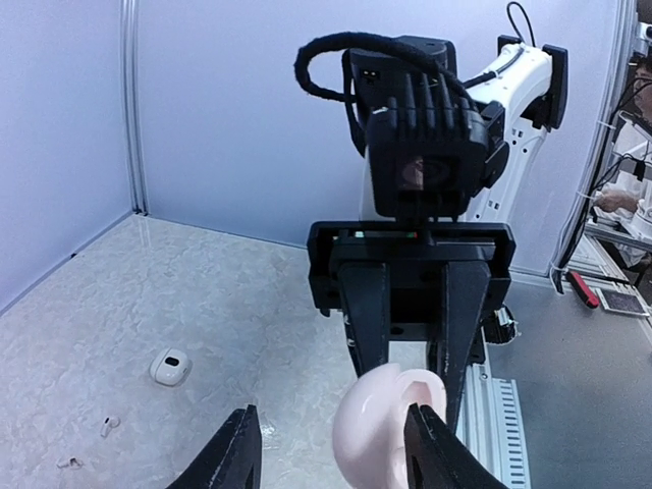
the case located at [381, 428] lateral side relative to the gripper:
right
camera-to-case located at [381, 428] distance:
101 mm
